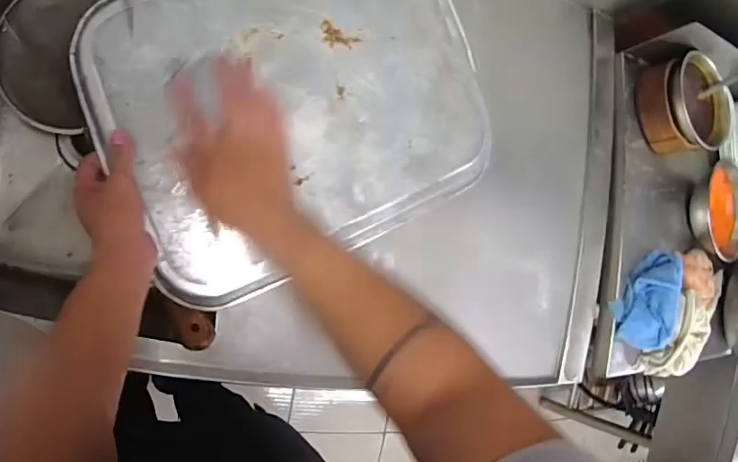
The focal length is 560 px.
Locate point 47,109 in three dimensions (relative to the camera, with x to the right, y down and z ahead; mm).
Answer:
(-421, -148, 625)

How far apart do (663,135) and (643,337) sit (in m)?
0.30

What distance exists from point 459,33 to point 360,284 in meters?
0.37

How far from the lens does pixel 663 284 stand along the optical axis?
2.399 feet

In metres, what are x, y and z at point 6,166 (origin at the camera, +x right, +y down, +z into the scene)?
(-0.532, -0.079, 0.686)

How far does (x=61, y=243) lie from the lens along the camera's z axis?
71.8 centimetres

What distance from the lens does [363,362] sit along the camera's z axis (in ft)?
1.46

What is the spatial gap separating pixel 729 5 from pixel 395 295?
795 mm

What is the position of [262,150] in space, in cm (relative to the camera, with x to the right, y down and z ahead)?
(-10.3, -7.7, 52.8)

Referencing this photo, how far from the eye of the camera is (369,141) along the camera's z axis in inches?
23.98

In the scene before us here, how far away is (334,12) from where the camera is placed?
1.924 ft

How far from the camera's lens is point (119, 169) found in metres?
0.49

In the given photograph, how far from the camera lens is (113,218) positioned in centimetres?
46.7

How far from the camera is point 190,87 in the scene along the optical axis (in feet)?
1.74

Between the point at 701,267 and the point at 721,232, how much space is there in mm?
104

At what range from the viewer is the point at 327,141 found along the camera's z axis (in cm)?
59.3
